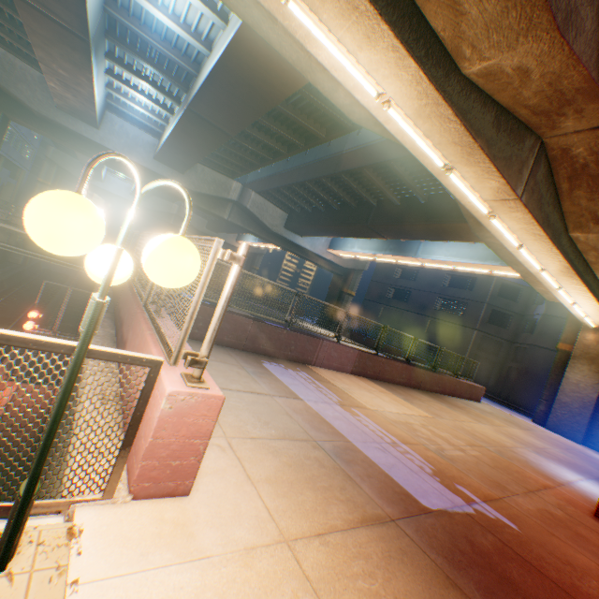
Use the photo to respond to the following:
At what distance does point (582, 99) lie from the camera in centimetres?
569

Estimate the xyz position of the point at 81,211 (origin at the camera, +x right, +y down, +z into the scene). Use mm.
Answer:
(-904, -364, 1244)

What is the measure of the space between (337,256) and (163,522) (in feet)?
97.4

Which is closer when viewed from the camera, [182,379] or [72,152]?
[182,379]

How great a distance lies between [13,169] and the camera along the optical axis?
118 feet

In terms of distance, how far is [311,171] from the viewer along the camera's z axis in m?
18.7

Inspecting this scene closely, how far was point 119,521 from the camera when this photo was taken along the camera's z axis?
214cm

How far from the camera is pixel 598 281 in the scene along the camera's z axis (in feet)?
39.3

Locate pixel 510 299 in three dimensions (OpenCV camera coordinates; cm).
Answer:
(2257, -5, 3203)

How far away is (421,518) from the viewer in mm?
3557

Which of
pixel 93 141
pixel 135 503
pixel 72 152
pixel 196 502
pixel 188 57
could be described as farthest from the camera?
pixel 72 152

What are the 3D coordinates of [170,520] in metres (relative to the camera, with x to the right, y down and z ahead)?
(-0.99, 1.70, 2.30)

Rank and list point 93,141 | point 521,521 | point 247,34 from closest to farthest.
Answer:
point 521,521 < point 247,34 < point 93,141

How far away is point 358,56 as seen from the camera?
512 cm

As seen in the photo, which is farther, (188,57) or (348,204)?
(348,204)

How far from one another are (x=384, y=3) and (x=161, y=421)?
19.9 ft

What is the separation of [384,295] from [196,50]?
3659cm

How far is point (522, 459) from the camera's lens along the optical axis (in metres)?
8.13

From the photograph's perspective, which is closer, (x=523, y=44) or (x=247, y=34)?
(x=523, y=44)

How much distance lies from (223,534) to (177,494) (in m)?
0.52

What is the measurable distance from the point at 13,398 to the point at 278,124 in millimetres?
16829

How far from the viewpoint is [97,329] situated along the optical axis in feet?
5.52

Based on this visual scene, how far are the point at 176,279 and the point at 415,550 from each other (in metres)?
3.47
